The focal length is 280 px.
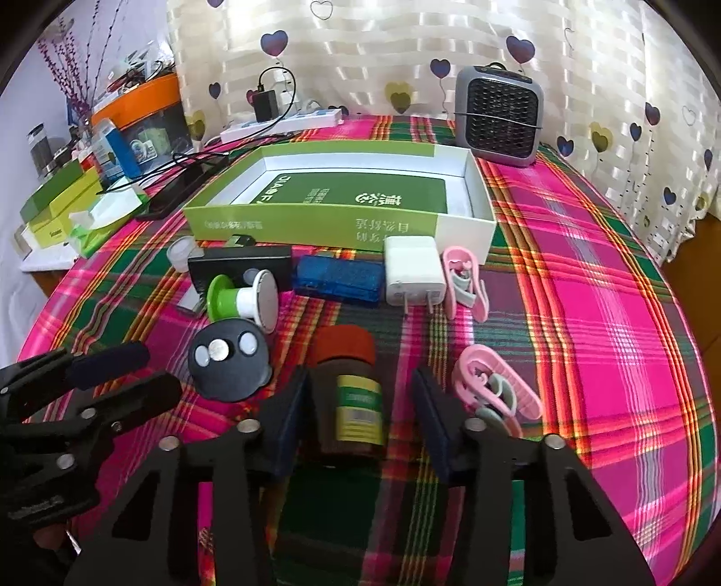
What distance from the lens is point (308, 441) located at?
0.324ft

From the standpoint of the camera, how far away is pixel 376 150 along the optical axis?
0.261m

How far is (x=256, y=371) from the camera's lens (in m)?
0.117

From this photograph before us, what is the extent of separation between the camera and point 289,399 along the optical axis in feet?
0.296

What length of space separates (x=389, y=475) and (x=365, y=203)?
202 mm

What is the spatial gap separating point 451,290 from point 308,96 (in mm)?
583

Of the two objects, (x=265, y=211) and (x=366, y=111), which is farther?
(x=366, y=111)

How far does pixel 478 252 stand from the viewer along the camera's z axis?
0.166 m

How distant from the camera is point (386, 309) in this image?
6.10 inches

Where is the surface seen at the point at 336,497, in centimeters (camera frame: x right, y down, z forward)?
(-0.9, 7.9, 9.2)

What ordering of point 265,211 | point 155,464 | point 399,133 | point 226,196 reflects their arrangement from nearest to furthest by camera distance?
point 155,464, point 265,211, point 226,196, point 399,133

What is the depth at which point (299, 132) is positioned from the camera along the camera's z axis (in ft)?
1.341

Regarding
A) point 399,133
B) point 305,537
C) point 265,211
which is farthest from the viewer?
point 399,133

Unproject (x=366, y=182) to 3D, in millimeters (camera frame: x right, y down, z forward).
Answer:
(8, -118, 256)

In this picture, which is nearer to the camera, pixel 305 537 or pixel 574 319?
pixel 305 537

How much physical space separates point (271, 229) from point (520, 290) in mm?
177

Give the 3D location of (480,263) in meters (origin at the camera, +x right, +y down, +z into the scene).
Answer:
(0.082, -0.026, 0.172)

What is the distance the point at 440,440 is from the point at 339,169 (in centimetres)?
28.5

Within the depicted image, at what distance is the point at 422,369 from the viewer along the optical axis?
0.356ft

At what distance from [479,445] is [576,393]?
94 millimetres

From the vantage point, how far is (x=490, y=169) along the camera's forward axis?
281 millimetres

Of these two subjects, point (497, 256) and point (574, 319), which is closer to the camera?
point (574, 319)
